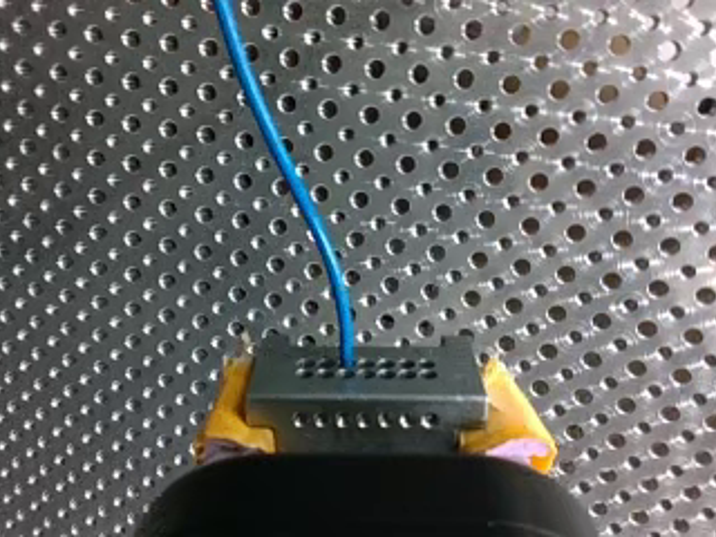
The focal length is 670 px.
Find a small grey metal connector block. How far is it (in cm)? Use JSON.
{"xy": [394, 406], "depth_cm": 11.5}
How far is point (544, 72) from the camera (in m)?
0.287
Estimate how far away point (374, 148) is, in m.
0.314
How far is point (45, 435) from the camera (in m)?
0.414
